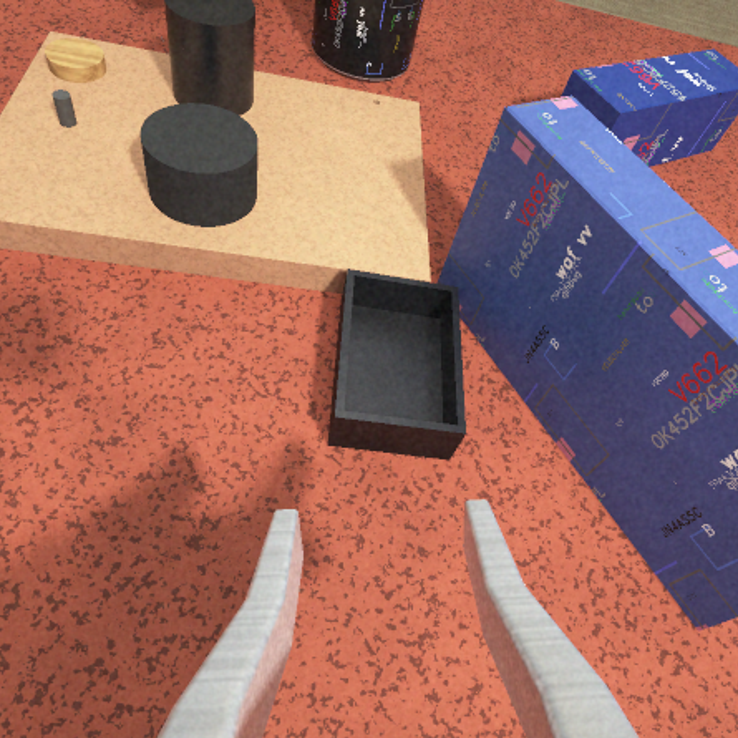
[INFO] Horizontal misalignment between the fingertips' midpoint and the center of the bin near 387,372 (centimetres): 10.7 centimeters
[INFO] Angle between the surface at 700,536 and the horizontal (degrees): 90 deg
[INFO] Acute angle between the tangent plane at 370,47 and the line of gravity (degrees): 0 deg
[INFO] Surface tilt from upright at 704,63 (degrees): 90 deg
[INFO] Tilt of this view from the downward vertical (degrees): 37 deg
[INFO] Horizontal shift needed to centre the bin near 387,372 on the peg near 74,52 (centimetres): 23.2 centimeters
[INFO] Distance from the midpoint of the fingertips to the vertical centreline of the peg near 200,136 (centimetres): 19.9 centimeters
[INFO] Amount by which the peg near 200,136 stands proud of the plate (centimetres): 2.8 centimeters
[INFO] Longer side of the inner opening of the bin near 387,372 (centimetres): 7.0 centimeters
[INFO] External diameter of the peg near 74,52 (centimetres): 2.7 centimeters
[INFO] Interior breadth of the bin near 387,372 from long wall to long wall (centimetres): 4.4 centimeters
